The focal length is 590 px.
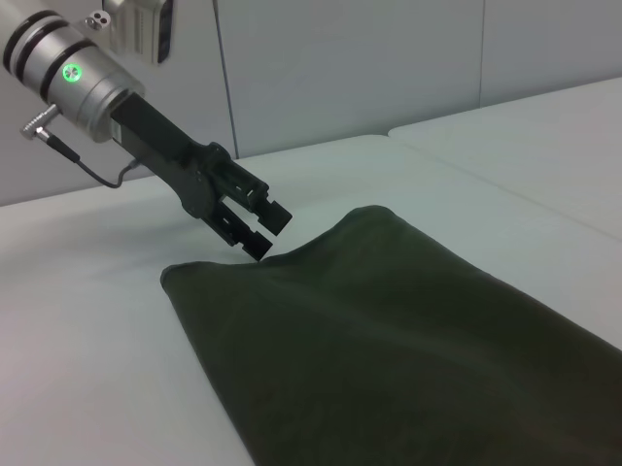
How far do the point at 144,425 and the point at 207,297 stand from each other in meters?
0.12

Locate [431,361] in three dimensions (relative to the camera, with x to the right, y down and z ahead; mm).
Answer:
(68, 76, 350)

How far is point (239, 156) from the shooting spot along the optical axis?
0.78 m

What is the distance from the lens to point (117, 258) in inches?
21.05

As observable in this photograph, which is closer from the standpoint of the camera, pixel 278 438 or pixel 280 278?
pixel 278 438

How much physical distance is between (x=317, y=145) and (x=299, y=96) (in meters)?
0.07

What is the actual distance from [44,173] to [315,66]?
35.6 cm

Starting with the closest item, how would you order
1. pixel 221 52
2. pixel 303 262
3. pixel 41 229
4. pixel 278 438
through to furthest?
pixel 278 438, pixel 303 262, pixel 41 229, pixel 221 52

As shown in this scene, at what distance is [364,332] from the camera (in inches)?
15.05

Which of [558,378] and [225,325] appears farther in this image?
[225,325]

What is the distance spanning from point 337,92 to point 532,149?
0.26 metres

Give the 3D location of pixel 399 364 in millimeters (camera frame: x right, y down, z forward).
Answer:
(49, 78, 350)

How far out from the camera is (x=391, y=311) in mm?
402

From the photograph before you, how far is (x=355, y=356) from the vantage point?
360 millimetres

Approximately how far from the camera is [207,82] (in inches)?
28.45

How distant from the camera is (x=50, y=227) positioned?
2.001 feet

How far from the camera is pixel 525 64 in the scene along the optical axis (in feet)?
2.93

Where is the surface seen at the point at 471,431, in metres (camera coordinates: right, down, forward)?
(0.078, 0.100, 0.299)

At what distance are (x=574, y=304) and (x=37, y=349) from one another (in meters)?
0.37

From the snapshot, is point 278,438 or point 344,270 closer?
point 278,438

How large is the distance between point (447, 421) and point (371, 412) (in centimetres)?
4.0

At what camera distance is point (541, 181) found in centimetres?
60.5

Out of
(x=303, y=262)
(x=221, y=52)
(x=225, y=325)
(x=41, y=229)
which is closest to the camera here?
(x=225, y=325)
